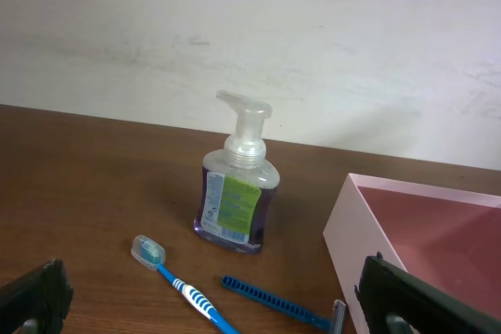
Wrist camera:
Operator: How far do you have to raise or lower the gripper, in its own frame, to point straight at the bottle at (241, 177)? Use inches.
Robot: 2.5 inches down
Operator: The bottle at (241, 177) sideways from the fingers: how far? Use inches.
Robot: 0.9 inches to the right
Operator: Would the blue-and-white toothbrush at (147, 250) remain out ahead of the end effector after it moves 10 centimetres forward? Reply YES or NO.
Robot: YES
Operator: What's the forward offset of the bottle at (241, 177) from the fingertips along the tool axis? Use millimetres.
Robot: 187 millimetres
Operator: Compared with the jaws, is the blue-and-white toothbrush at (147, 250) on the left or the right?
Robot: left
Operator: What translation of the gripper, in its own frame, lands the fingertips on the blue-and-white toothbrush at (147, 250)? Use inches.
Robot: 2.8 inches to the left, then 5.3 inches down, then 6.4 inches forward
